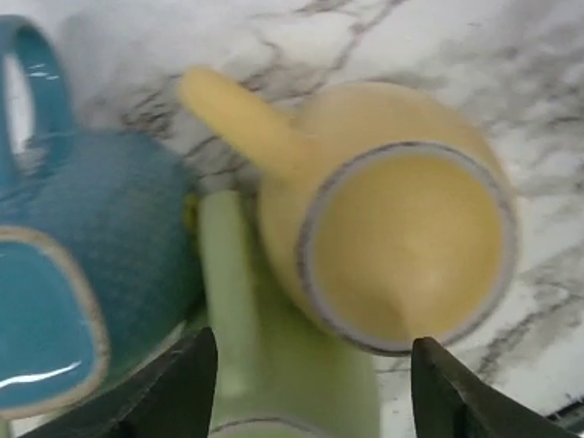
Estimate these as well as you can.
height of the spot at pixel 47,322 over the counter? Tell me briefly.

Its height is 10.4 centimetres.

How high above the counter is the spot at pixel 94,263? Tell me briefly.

It's 9.6 centimetres up.

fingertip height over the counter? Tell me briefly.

I'd estimate 11.1 centimetres.

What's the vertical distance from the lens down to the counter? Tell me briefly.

It's 24.7 centimetres up.

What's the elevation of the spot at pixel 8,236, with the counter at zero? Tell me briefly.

Its height is 10.3 centimetres.

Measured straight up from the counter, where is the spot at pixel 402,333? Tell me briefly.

Its height is 10.2 centimetres.

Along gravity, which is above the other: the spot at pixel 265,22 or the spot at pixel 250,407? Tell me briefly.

The spot at pixel 250,407 is higher.

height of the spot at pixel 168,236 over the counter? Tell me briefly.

Its height is 6.0 centimetres.

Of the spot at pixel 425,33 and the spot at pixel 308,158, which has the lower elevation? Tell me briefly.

The spot at pixel 425,33 is lower.

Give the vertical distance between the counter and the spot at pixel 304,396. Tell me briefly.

It's 9.5 centimetres up.

